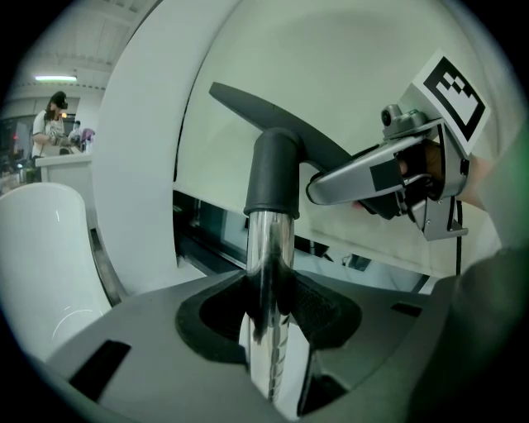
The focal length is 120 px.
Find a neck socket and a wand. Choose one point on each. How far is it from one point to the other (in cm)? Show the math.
Neck socket: at (278, 170), depth ~ 8.7 cm
Wand: at (269, 273), depth ~ 7.9 cm
Difference across the image ~ 7.2 cm
Depth difference = 8.7 - 7.9 = 0.8 cm
Distance = sqrt(difference across the image**2 + depth difference**2) = sqrt(7.2**2 + 0.8**2) = 7.2 cm
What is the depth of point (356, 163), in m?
0.075
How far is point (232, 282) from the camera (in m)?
0.072
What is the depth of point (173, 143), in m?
0.251
